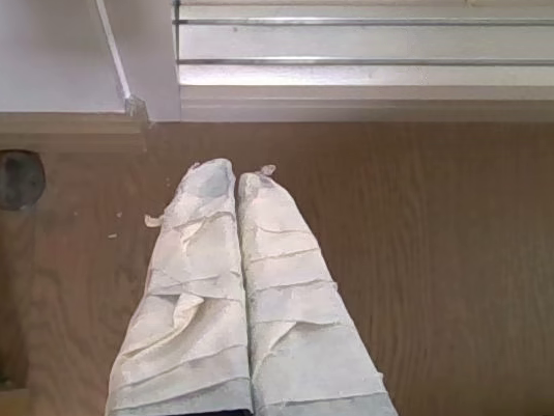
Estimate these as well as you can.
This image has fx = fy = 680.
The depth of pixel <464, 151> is 72 centimeters.
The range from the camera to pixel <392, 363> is 66 centimeters.
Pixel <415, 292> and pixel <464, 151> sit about 15 centimeters from each other.
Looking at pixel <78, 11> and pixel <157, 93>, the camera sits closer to pixel <78, 11>.
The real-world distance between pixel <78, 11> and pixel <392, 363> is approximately 43 centimeters.
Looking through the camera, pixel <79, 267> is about 64 centimeters away.
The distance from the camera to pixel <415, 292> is 68 centimeters.
